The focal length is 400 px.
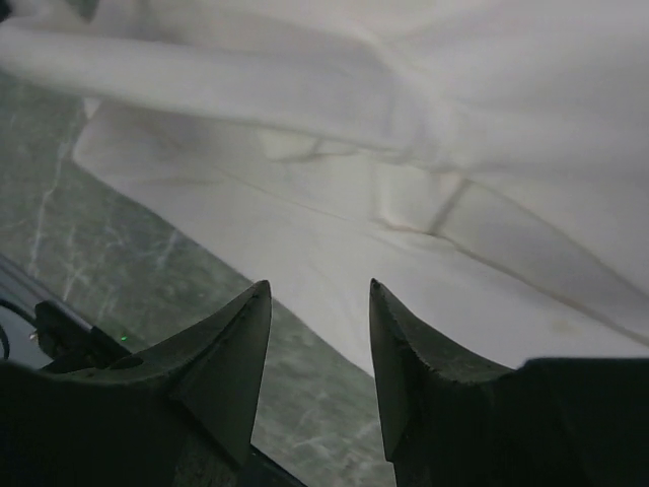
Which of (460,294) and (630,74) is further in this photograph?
(460,294)

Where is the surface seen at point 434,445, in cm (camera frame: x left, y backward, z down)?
(-1.5, -6.0, 3.1)

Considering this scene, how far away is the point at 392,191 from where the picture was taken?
0.209 meters

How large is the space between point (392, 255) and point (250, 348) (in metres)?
0.124

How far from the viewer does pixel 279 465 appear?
32.9 centimetres

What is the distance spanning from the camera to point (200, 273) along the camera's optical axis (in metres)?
0.303

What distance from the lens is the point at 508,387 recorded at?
0.038m

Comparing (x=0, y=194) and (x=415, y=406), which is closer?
(x=415, y=406)

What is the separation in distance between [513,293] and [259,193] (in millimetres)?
157

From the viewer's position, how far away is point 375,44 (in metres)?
0.191

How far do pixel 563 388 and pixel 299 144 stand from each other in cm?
21.1

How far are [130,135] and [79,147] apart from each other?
6.9 cm

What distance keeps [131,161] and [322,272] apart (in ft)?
0.577

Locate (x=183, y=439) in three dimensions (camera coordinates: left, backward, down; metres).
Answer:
(0.024, -0.065, 0.032)

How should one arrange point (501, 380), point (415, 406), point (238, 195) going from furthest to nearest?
point (238, 195)
point (415, 406)
point (501, 380)

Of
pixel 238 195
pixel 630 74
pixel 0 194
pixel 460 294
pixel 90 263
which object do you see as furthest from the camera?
pixel 0 194

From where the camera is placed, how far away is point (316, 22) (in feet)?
0.663

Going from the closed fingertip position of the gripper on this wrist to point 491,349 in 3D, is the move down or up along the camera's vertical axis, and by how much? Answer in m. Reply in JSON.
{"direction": "down", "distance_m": 0.039}

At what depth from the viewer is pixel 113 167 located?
1.032 ft

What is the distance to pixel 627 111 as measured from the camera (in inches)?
6.07

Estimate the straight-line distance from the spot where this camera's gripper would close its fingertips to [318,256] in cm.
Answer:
9.6

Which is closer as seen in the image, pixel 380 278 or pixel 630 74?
pixel 630 74

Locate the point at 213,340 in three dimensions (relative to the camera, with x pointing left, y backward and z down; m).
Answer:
(0.027, -0.089, 0.022)

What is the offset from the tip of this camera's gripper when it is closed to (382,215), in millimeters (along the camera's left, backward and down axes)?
(-32, -67, -32)

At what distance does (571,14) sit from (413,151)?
0.082 meters

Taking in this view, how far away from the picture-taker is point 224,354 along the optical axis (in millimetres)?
87

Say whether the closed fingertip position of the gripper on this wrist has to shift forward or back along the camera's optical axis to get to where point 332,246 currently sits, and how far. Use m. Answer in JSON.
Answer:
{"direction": "forward", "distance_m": 0.089}
